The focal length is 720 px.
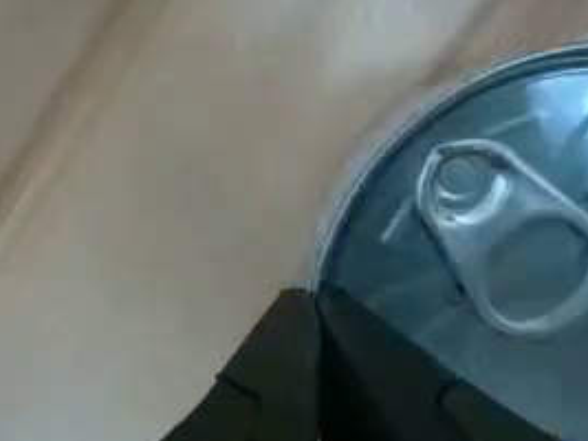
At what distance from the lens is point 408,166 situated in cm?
11.7

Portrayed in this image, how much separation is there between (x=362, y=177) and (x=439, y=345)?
3.0 cm

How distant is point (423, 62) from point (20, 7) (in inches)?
2.73

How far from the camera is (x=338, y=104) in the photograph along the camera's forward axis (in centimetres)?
12.6

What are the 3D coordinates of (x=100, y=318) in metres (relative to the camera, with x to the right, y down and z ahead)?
(-0.035, 0.018, 0.127)

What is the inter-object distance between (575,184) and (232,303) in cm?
6.2

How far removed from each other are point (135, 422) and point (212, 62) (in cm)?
6.8

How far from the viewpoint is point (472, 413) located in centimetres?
6.9

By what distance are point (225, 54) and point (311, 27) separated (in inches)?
0.61

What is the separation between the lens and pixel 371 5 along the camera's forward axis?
0.123 metres

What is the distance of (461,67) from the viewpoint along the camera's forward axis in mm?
128

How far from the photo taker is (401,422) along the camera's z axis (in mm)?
67

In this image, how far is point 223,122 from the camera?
0.123m

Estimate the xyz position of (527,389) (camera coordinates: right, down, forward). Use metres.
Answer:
(0.038, 0.027, 0.120)

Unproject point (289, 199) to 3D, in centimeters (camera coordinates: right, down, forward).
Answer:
(-0.1, -0.4, 12.8)

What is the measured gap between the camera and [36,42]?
0.114m

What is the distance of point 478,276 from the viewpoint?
11.7 cm

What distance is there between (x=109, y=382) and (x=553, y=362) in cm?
7.7
